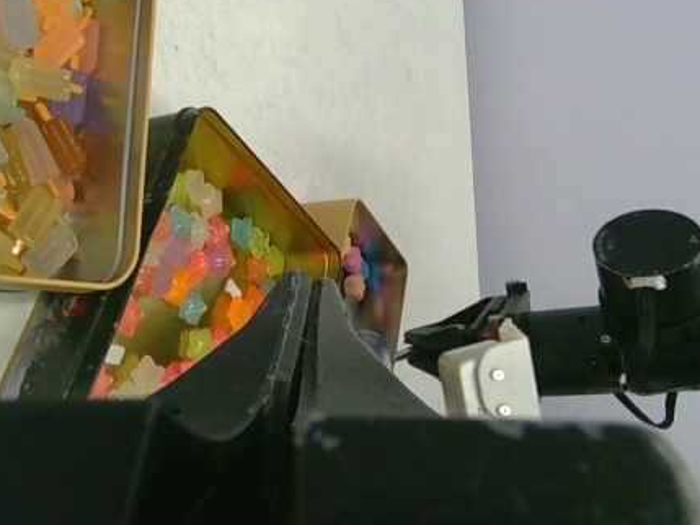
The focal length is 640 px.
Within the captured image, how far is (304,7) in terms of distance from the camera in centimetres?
51.4

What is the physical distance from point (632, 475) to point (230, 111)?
1.378 ft

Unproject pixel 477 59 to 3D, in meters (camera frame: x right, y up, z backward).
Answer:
(0.195, 0.312, -0.971)

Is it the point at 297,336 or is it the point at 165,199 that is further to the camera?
the point at 165,199

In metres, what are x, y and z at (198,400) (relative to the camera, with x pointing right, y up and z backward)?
(-0.018, -0.017, -0.078)

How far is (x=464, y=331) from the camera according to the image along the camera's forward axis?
41.7 centimetres

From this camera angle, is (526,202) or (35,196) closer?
(35,196)

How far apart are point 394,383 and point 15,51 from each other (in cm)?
25.8

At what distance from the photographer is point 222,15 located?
0.42 meters

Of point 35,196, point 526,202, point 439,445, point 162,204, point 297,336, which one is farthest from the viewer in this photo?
point 526,202

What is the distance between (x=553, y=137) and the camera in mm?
924

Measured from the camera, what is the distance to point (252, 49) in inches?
17.66

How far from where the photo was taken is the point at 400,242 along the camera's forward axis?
0.68 m

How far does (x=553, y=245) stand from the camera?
92.8 cm

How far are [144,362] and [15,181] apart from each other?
4.73 inches

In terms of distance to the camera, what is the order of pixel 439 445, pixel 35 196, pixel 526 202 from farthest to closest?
pixel 526 202
pixel 35 196
pixel 439 445

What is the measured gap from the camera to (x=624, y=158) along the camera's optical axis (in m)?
0.88

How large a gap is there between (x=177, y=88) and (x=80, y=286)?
0.561 ft

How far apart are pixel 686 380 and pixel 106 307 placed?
32.3 centimetres

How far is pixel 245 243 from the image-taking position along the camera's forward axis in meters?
0.42

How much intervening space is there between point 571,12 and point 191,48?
0.70m

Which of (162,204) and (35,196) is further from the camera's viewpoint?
(162,204)

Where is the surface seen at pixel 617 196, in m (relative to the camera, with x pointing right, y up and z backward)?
(0.368, 0.092, -0.888)
